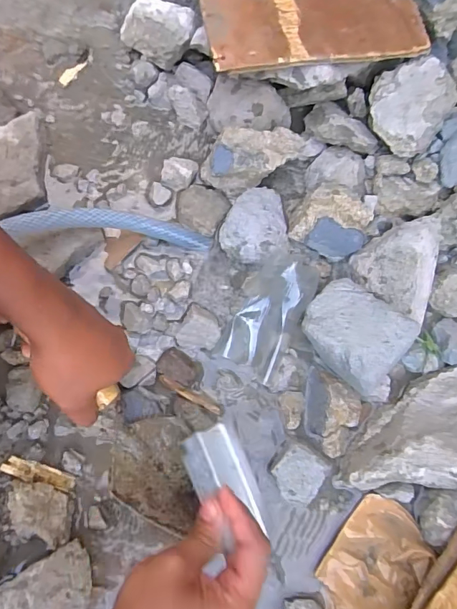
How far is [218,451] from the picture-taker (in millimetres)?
336

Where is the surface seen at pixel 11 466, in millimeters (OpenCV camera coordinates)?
(-213, 159, 412)

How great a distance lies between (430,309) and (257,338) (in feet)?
0.69

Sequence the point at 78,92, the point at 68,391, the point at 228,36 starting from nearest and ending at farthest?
the point at 68,391, the point at 228,36, the point at 78,92

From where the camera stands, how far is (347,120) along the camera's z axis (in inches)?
19.39

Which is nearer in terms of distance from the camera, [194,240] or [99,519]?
[99,519]

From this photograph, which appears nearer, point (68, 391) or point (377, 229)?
point (68, 391)

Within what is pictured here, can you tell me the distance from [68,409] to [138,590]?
0.467 feet

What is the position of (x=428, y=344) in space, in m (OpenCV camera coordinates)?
(0.226, 0.045, 0.474)

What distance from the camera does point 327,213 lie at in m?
0.46

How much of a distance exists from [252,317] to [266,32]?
0.29 metres

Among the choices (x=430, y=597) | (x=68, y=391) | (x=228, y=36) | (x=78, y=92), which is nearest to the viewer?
(x=68, y=391)

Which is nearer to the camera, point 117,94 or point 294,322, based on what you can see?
point 294,322

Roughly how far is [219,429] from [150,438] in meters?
0.09

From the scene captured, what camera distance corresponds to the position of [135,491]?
1.236 feet

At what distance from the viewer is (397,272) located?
454mm

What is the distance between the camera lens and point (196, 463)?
1.069ft

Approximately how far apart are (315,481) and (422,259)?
255mm

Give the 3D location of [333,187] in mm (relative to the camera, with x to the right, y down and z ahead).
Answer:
(119, -133, 475)

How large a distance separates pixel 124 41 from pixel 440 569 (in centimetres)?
66.6

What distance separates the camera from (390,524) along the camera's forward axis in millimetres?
428

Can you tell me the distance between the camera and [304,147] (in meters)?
0.49

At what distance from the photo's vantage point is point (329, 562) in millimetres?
415
